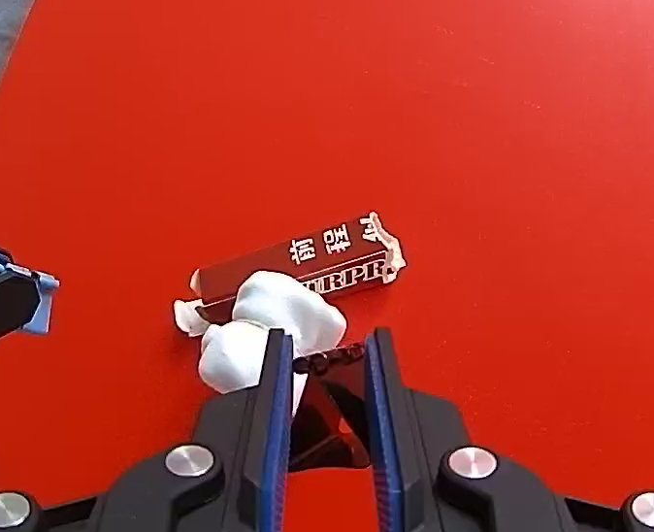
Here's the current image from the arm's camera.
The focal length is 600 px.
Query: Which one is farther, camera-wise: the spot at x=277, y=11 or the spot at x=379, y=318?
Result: the spot at x=277, y=11
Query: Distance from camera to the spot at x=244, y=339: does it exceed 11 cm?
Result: yes
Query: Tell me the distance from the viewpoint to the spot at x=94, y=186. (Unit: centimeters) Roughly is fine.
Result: 29 cm
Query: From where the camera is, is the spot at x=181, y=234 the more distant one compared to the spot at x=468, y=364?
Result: yes
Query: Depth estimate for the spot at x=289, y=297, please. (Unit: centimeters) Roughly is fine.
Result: 20 cm
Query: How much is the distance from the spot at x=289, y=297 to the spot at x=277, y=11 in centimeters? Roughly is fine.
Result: 16 cm
